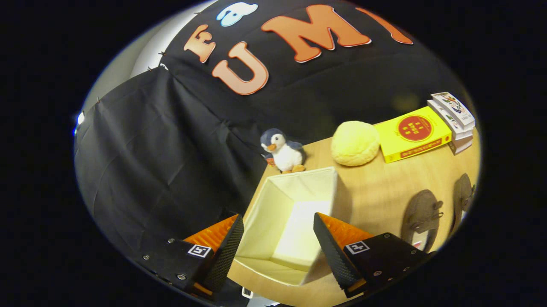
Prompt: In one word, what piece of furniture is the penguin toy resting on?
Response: Table

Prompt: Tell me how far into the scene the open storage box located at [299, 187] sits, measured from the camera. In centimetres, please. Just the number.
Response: 34.6

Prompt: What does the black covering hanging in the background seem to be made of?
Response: It seems to be made of fabric.

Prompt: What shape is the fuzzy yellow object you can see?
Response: It is round, like a ball.

